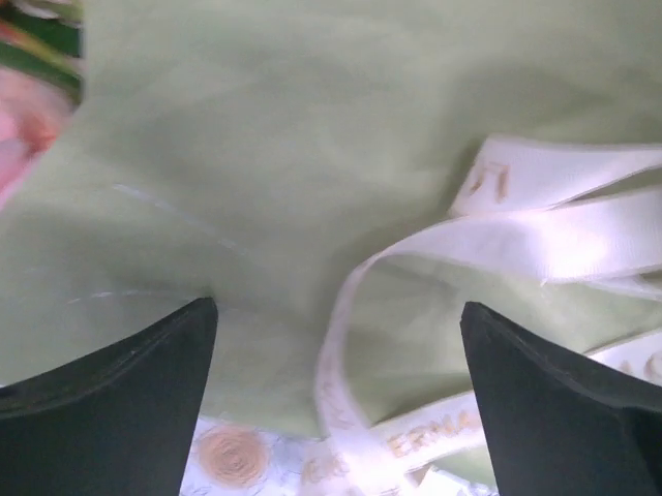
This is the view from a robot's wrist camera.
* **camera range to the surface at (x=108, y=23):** 4.2 in
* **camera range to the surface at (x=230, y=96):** 4.6 in
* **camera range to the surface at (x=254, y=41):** 4.4 in
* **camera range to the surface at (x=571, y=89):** 4.8 in
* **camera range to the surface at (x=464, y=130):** 5.0 in
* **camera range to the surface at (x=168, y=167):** 5.0 in
